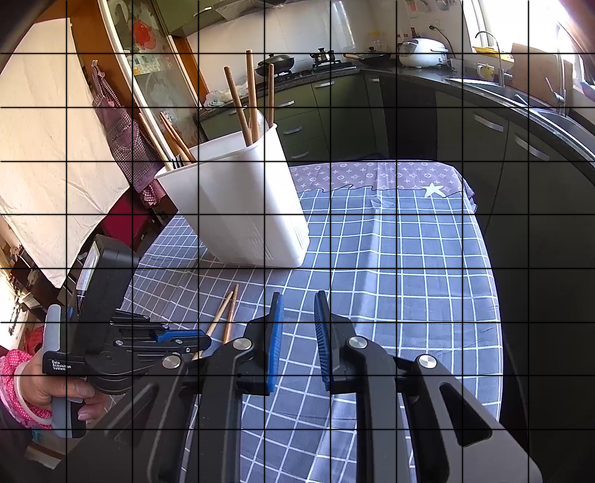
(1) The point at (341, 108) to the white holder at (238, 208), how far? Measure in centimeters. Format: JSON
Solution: {"result_cm": 165.0}
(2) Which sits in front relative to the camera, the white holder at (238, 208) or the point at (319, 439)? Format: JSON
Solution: {"result": "point at (319, 439)"}
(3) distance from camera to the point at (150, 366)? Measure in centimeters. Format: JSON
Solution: {"result_cm": 13.0}
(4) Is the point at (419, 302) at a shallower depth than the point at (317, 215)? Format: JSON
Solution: {"result": true}
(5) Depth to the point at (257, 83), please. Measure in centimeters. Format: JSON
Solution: {"result_cm": 168.4}
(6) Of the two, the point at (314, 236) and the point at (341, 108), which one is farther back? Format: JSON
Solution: {"result": "point at (341, 108)"}
